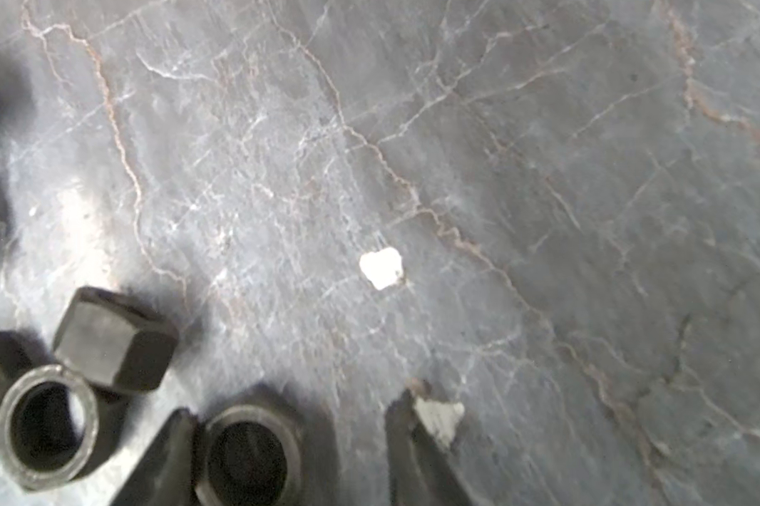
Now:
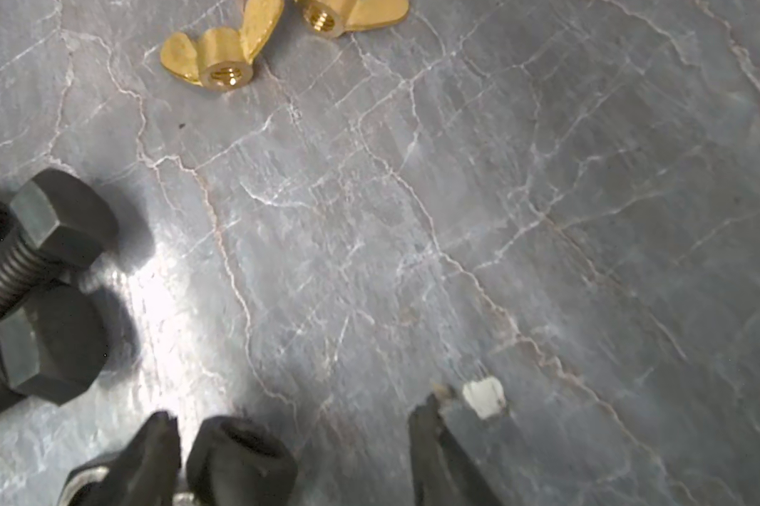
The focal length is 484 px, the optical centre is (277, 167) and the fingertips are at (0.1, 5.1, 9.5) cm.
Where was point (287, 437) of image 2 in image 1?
[175, 314]
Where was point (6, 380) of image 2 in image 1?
out of view
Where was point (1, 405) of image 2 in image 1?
out of view
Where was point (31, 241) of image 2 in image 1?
out of view
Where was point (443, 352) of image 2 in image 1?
[342, 224]
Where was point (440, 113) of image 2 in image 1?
out of view
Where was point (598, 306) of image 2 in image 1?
[499, 177]
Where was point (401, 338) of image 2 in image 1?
[300, 212]
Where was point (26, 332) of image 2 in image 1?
out of view
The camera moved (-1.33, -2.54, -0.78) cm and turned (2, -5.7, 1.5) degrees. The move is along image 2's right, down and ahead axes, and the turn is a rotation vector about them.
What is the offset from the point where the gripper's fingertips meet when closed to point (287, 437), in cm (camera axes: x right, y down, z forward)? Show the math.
In image 1: (175, 314)
Lens distortion: small
Without the rotation = (175, 314) rotated by (-2, 5.7, -1.5) degrees = (228, 332)
Parallax in y = 332 - 437 = -105 px
Pixels from centre = 332 - 167 = 165 px
Depth = (focal length * move down - pixels from centre * move ahead) / parallax = (484 * (-2.54) - 165 * (-0.78)) / (-105) = (-1229.36 - (-128.7)) / (-105) = -1100.66 / (-105) = 10.5 cm
Right of the camera ≈ 0.2 cm
Down from the camera ≈ 5.5 cm
Offset = (right, down, depth) - fingertips = (0.2, 5.5, 10.5) - (0.1, 5.1, 9.5) = (0.1, 0.4, 1.0) cm
Between the fingers? maybe
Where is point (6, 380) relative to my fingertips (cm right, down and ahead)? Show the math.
In image 1: out of view, so can't triangulate
Depth by eye ≈ 11.1 cm
Right of the camera ≈ -6.3 cm
Down from the camera ≈ 4.6 cm
Offset = (right, down, depth) - fingertips = (-6.3, 4.6, 11.1) - (0.1, 5.1, 9.5) = (-6.4, -0.5, 1.6) cm
Between the fingers? no
